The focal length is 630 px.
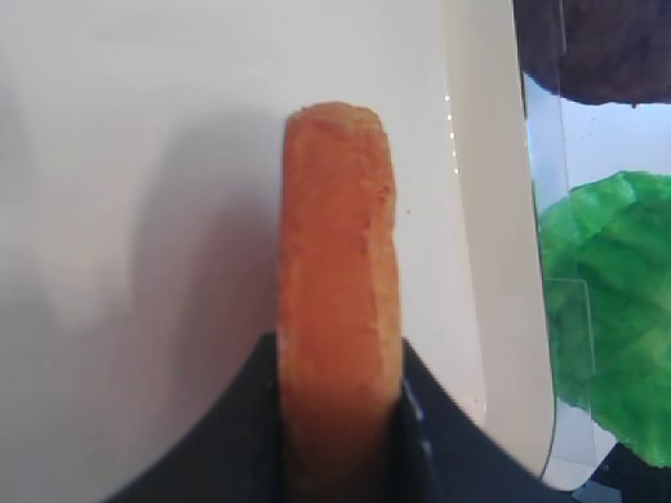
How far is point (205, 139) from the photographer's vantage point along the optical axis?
154 mm

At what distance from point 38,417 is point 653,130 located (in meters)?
0.385

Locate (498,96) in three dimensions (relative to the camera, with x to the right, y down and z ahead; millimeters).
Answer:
(57, -55, 221)

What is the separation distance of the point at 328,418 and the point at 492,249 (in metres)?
0.164

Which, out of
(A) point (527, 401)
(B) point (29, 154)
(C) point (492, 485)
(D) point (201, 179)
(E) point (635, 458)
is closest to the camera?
(C) point (492, 485)

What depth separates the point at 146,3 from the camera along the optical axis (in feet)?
0.462

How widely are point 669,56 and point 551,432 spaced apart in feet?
0.462

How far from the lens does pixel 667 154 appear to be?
1.366ft

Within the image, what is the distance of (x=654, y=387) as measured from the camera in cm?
26.6

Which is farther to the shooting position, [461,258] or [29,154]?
[461,258]

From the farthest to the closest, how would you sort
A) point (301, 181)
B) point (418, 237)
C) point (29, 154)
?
point (418, 237) > point (29, 154) > point (301, 181)

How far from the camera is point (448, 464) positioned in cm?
7.6

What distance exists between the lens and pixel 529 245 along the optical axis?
9.13 inches

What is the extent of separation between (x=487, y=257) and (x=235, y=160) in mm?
118

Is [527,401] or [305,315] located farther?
[527,401]

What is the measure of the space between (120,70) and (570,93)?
0.548 ft

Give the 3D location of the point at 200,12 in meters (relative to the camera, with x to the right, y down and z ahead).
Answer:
(-0.033, -0.058, 0.151)

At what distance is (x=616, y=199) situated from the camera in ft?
0.845

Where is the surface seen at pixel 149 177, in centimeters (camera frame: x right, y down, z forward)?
(-4.3, -1.7, 14.4)

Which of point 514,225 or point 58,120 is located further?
point 514,225

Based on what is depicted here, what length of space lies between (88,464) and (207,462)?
0.244ft

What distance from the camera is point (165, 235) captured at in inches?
5.81

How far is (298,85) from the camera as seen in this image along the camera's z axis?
17.5 centimetres
